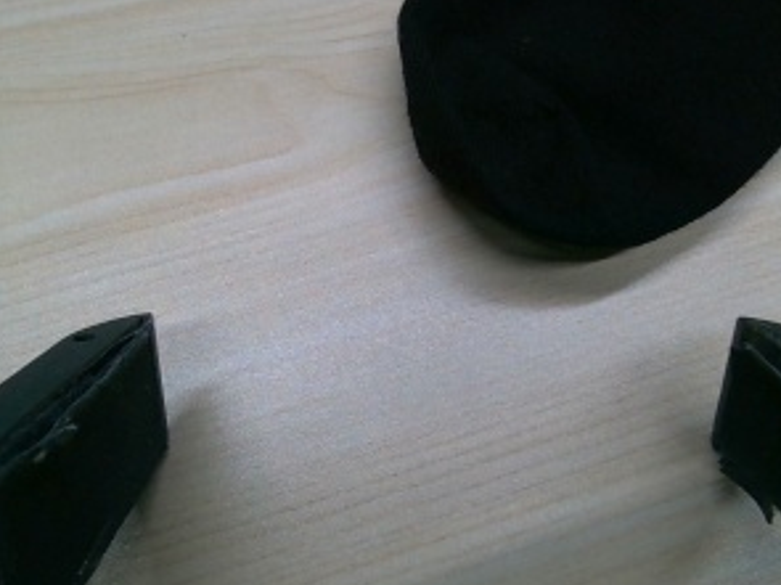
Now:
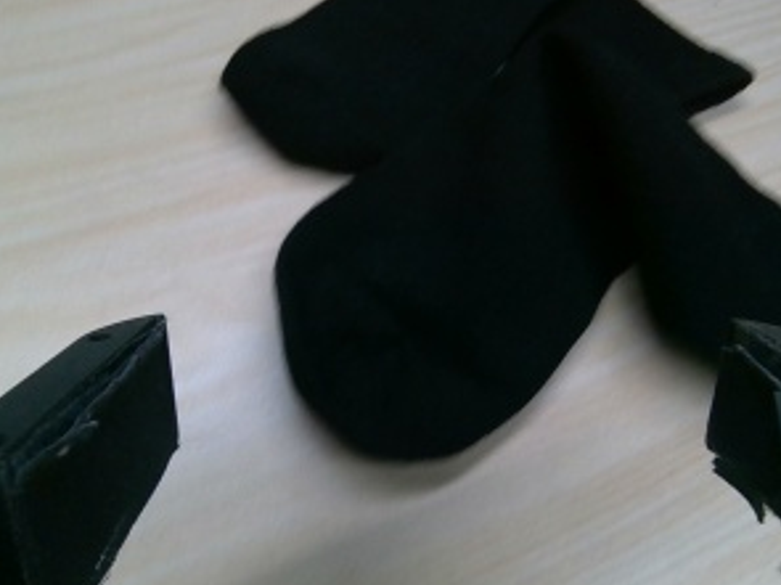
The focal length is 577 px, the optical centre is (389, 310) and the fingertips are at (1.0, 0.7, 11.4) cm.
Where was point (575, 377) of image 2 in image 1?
out of view
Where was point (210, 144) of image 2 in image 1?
out of view
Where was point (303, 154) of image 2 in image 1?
out of view
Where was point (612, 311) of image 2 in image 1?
out of view
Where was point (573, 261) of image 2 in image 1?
out of view
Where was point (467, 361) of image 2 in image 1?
[645, 147]
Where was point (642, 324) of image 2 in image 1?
out of view
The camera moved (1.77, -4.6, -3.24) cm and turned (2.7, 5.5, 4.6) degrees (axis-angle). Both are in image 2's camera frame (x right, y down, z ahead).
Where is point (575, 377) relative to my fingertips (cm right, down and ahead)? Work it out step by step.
Match in image 1: out of view, so can't triangulate
Estimated depth ≈ 16.2 cm
Right of the camera = (x − centre x) × depth / focal length = (575 − 389) × 16.2 / 577 = 5.2 cm
Down from the camera = (y − centre y) × depth / focal length = (377 − 310) × 16.2 / 577 = 1.9 cm
Offset = (right, down, depth) − fingertips = (5.2, 1.9, 16.2) − (1.0, 0.7, 11.4) = (4.2, 1.2, 4.8) cm
Between the fingers? no
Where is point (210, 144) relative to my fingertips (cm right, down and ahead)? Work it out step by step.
Match in image 1: out of view, so can't triangulate
Estimated depth ≈ 19.4 cm
Right of the camera = (x − centre x) × depth / focal length = (210 − 389) × 19.4 / 577 = -6.0 cm
Down from the camera = (y − centre y) × depth / focal length = (144 − 310) × 19.4 / 577 = -5.6 cm
Offset = (right, down, depth) − fingertips = (-6.0, -5.6, 19.4) − (1.0, 0.7, 11.4) = (-7.0, -6.3, 8.0) cm
Between the fingers? no
